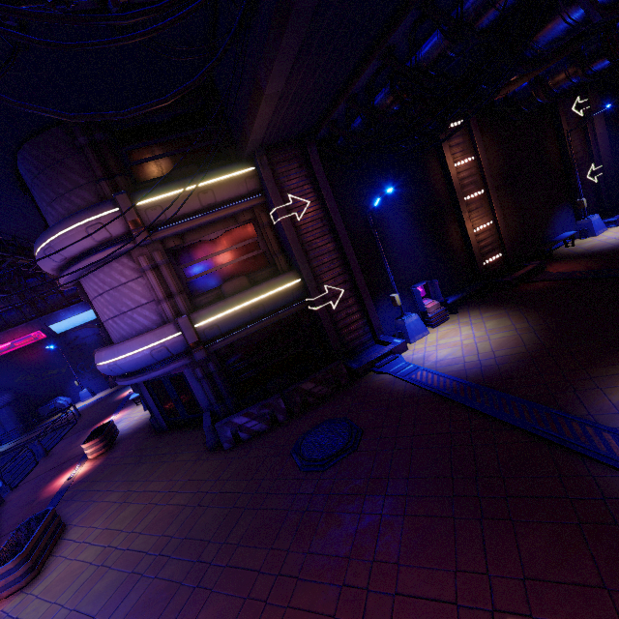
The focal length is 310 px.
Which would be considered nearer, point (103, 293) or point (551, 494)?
point (551, 494)

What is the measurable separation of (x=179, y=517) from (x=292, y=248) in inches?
369

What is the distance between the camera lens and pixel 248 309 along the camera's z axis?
12141 mm

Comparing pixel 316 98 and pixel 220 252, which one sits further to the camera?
pixel 220 252

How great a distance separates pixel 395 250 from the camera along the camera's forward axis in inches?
564

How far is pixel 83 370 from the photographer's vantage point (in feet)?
101

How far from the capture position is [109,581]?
7.15 m

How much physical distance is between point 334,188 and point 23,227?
60.8 ft

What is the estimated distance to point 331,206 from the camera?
501 inches

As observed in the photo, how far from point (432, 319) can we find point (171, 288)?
10865 mm

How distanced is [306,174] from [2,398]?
3293 cm

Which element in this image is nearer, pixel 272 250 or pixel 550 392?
pixel 550 392

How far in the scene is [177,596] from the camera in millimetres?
6113

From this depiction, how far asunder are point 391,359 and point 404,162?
29.8 ft

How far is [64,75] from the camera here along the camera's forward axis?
30.3ft

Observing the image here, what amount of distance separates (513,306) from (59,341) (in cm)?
3703

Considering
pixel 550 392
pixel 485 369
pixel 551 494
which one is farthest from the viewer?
pixel 485 369

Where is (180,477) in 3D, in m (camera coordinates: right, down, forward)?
(-4.26, 5.54, 10.22)

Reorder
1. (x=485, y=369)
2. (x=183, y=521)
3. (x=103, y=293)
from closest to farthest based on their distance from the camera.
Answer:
(x=183, y=521), (x=485, y=369), (x=103, y=293)

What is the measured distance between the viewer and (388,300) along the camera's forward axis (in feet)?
47.0

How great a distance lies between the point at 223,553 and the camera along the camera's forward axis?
664cm

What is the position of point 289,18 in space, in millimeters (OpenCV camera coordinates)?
(-366, -5370, 5719)

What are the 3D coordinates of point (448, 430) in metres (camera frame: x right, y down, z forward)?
(3.35, 2.93, 7.47)
